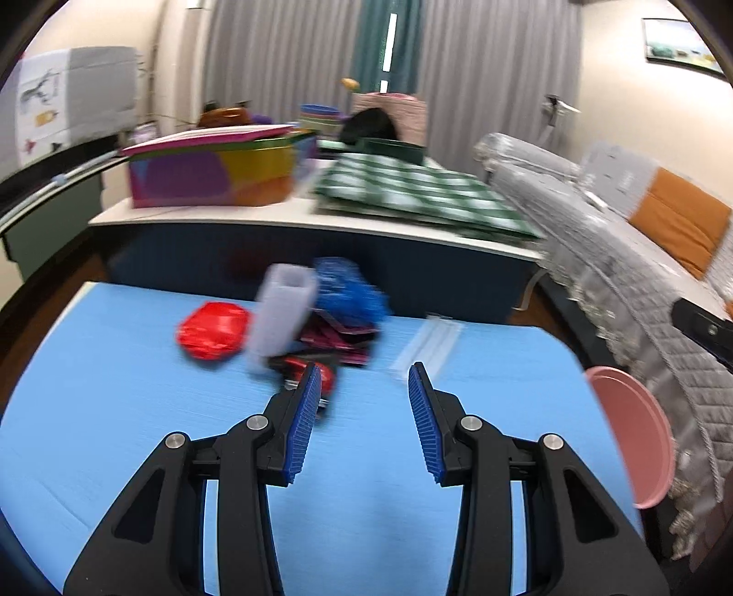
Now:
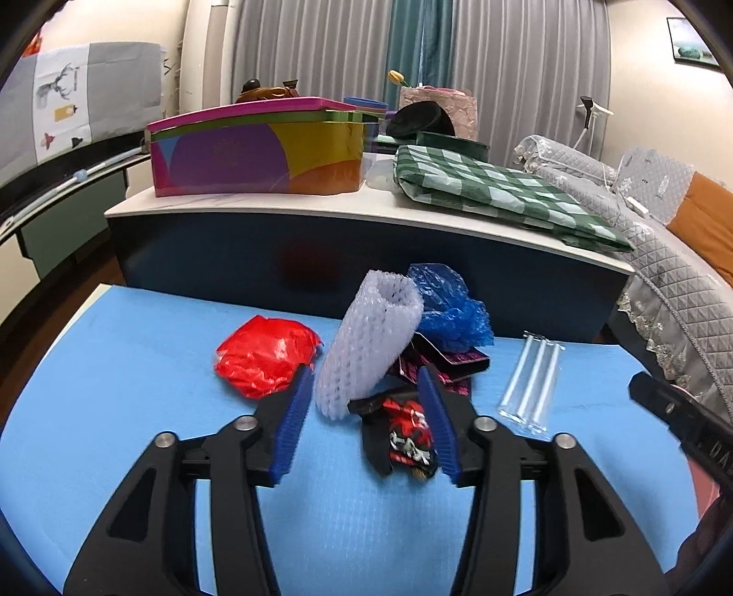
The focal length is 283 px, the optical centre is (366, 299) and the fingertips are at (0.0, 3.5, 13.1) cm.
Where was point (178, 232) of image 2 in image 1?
[148, 238]
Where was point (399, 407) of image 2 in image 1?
[302, 364]
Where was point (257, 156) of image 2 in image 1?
[207, 176]
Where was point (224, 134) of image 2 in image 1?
[183, 158]
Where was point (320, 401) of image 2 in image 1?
[249, 360]
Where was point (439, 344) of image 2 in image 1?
[340, 319]
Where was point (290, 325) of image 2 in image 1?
[232, 307]
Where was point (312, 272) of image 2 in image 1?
[249, 267]
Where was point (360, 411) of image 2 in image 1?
[271, 365]
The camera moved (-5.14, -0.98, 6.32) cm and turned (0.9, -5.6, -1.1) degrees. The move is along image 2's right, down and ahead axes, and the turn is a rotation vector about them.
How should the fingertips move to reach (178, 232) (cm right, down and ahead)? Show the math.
Same point in image 1: (148, 238)
Lens distortion: too large to triangulate
Depth ~ 22.0 cm
Right of the camera ~ -17.9 cm
Down from the camera ~ -6.3 cm
From the fingertips = (right, down, depth) - fingertips = (-17.9, -6.3, 22.0) - (0.0, 3.5, 13.1) = (-17.9, -9.8, 8.9) cm
Between the fingers? no
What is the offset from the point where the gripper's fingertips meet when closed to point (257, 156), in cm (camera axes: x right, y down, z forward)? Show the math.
Same point in image 1: (207, 176)
Lens distortion: too large to triangulate
Depth ~ 20.9 cm
Right of the camera ~ -9.5 cm
Down from the camera ~ -12.4 cm
From the fingertips = (right, down, depth) - fingertips = (-9.5, -12.4, 20.9) - (0.0, 3.5, 13.1) = (-9.5, -15.9, 7.8) cm
Between the fingers? no
